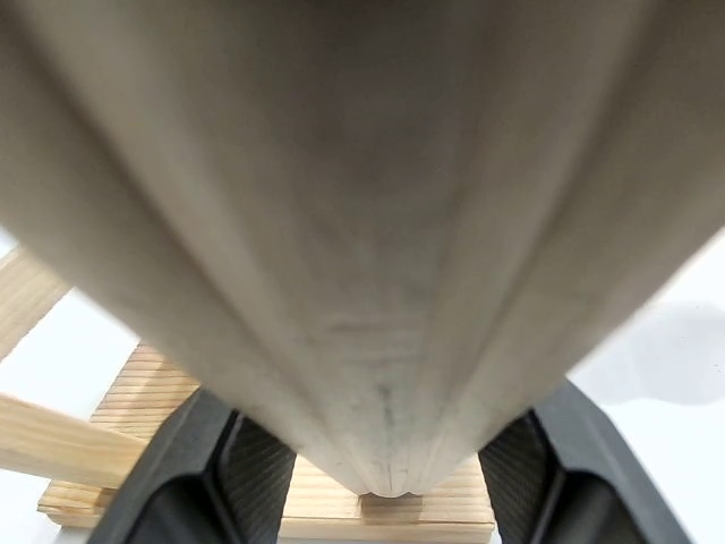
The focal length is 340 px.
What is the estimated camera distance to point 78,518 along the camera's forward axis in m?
0.155

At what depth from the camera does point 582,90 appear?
0.031 meters

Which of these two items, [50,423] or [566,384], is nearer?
[566,384]

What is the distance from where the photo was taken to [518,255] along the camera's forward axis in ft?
0.131

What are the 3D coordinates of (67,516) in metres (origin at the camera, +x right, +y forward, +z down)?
(-0.141, 0.155, 0.101)

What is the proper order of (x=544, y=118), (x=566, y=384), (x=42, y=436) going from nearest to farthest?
(x=544, y=118), (x=566, y=384), (x=42, y=436)

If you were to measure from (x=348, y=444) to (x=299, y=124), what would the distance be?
0.197 feet

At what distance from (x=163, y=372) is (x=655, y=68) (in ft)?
0.776

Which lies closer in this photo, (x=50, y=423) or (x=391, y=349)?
(x=391, y=349)

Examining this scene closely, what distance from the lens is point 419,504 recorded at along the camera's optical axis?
13.0 centimetres

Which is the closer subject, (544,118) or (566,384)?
(544,118)

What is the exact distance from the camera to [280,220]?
0.121 ft

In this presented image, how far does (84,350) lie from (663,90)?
0.339m

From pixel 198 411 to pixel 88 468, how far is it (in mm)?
105

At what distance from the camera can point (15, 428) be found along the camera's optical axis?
107 millimetres

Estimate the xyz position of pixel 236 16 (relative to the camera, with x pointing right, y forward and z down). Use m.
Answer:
(-0.011, 0.028, -0.023)

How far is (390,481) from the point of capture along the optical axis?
91mm

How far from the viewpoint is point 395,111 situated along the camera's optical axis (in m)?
0.031

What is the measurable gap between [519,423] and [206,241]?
0.193ft

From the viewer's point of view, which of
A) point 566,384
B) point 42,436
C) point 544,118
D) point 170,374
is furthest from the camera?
point 170,374

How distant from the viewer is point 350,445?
71 mm

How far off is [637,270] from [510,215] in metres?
0.019

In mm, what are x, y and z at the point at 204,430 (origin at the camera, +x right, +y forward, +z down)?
(-29, 59, 23)
